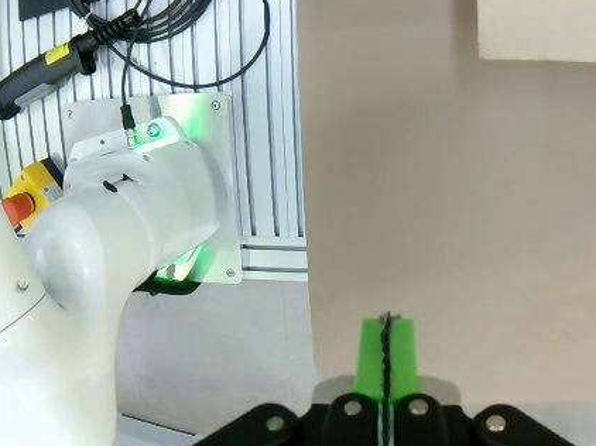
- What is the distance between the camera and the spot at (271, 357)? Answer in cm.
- 146 cm
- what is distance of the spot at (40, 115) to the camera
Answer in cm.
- 63 cm
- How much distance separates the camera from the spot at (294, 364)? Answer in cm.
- 145 cm
